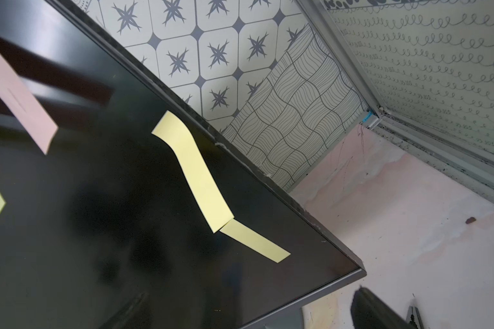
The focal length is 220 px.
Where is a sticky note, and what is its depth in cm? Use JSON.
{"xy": [172, 131], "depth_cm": 13.8}
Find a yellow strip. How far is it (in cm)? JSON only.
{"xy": [234, 228], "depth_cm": 19.4}
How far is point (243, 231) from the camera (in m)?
0.196
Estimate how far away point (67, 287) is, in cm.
23.9
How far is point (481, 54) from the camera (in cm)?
24.2
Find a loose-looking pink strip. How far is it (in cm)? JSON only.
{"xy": [4, 79], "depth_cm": 10.7}
